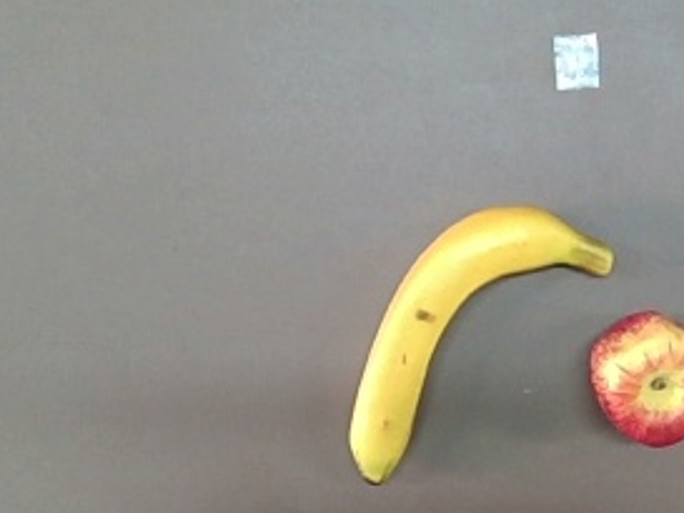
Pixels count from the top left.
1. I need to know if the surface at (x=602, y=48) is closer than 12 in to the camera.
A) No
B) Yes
A
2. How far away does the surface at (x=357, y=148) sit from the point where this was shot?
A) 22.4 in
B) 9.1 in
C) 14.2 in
A
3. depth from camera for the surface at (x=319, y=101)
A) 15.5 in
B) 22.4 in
B
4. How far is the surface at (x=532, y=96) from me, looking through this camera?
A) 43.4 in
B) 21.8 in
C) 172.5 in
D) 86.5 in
B
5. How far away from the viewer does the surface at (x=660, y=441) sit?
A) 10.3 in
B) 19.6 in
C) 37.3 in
B
